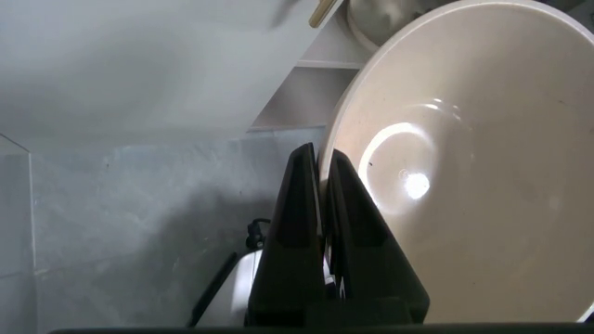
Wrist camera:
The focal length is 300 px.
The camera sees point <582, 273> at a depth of 0.13 m.
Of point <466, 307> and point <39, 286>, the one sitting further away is point <39, 286>.
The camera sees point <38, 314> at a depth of 0.60 m.
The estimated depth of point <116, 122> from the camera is 0.49 m.
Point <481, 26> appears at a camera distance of 0.12 m.
